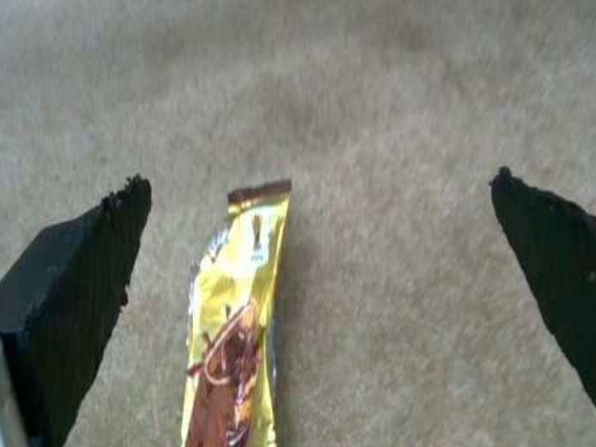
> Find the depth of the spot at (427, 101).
34.4 cm
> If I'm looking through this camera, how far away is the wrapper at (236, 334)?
25.4 cm
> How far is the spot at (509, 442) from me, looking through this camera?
23.5 cm
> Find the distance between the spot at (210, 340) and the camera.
25.6 cm
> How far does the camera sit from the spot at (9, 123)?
40.1 cm
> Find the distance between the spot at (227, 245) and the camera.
27.6 cm
